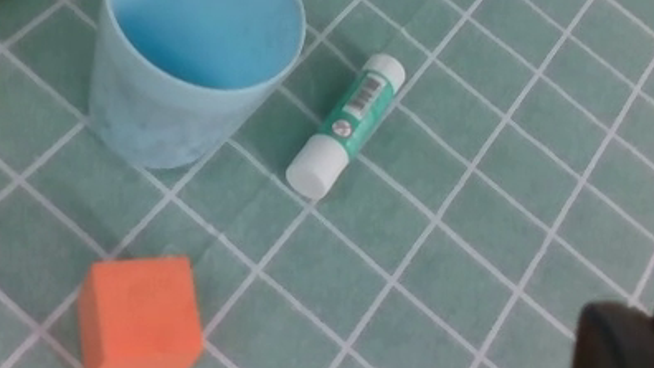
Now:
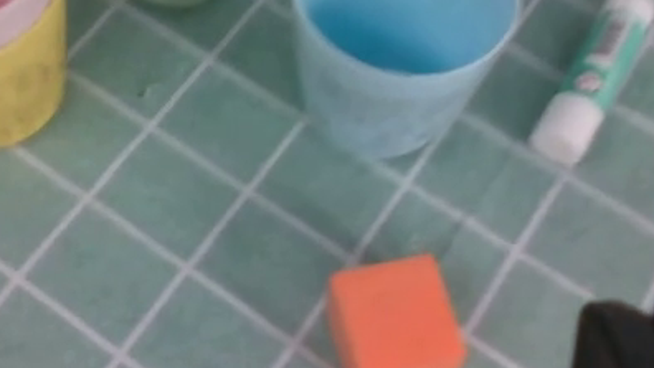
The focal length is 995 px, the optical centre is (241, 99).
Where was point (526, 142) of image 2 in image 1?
[281, 174]
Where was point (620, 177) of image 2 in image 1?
[355, 218]
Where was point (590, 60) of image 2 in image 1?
[346, 109]
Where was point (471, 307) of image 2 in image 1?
[211, 315]
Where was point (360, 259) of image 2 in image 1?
[117, 258]
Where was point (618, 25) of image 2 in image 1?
[373, 85]
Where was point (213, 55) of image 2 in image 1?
[6, 45]
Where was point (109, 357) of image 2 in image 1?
out of view
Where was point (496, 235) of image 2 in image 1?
[242, 253]
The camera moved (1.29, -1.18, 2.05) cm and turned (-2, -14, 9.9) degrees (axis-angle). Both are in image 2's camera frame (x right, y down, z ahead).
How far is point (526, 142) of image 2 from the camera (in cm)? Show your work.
In image 1: (281, 174)
Lens distortion: small
With the camera's turn undone = (281, 174) rotated by (2, 14, -9.9) degrees = (540, 112)
Disparity in y = 112 − 142 = -30 px
Pixels from centre = 112 − 99 = 13 px
Depth = (focal length × move down − pixels from centre × move ahead) ÷ disparity = (995 × (-1.18) − 13 × 2.05) ÷ (-30) = (-1174.1 − 26.65) ÷ (-30) = -1200.75 ÷ (-30) = 40.0 cm
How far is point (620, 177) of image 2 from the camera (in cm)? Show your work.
In image 1: (355, 218)
Lens distortion: small
With the camera's turn undone = (355, 218) rotated by (2, 14, -9.9) degrees = (629, 145)
Disparity in y = 145 − 177 = -32 px
Pixels from centre = 145 − 99 = 46 px
Depth = (focal length × move down − pixels from centre × move ahead) ÷ disparity = (995 × (-1.18) − 46 × 2.05) ÷ (-32) = (-1174.1 − 94.3) ÷ (-32) = -1268.4 ÷ (-32) = 39.6 cm
